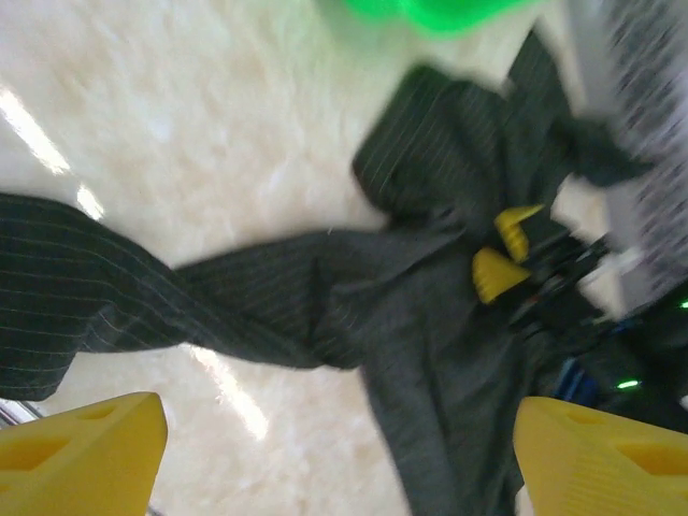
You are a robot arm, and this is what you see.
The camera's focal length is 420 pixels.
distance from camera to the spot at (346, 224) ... 39.9 cm
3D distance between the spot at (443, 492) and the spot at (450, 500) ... 2.4 cm
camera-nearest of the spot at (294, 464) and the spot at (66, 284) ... the spot at (66, 284)
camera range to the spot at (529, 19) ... 50.4 cm
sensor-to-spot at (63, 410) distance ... 29.1 cm
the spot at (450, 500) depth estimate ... 55.0 cm
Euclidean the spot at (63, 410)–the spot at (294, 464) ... 21.0 cm
